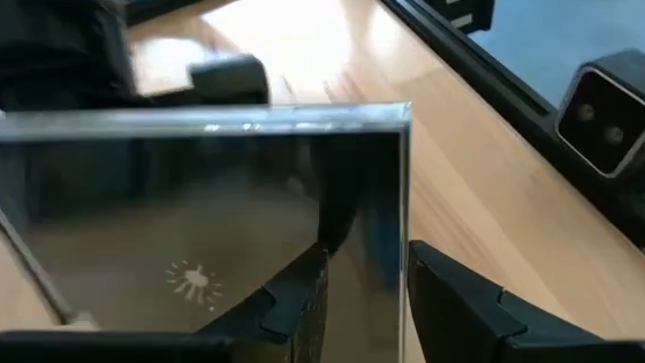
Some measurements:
[INFO] true distance the surface at x=226, y=176 to the surface at x=523, y=329: 8.8 cm
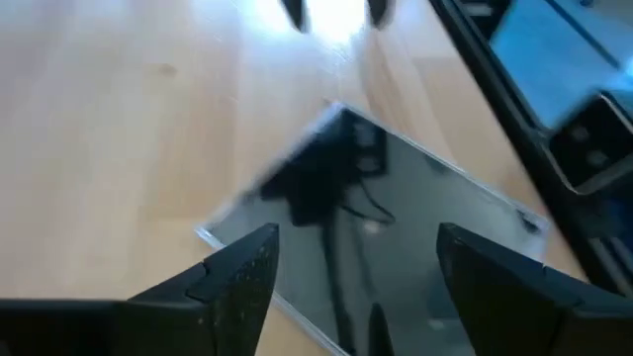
[INFO] true distance the surface at x=257, y=18 to the surface at x=470, y=201: 23.6 cm
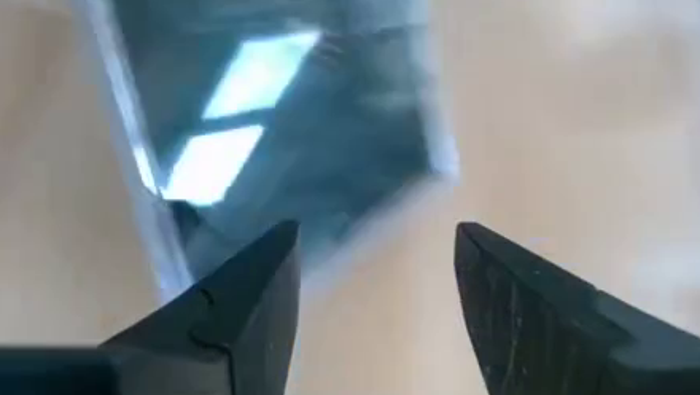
[INFO] true distance the surface at x=16, y=198 to the surface at x=651, y=301: 27.8 cm
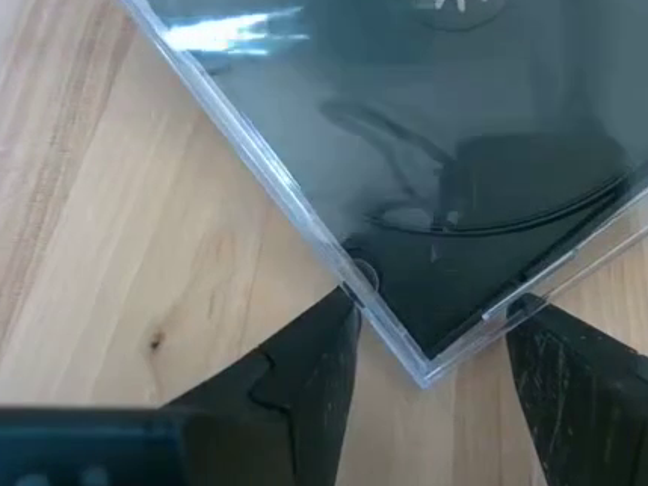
[INFO] true distance the surface at x=327, y=177 to the surface at x=546, y=30: 6.1 cm
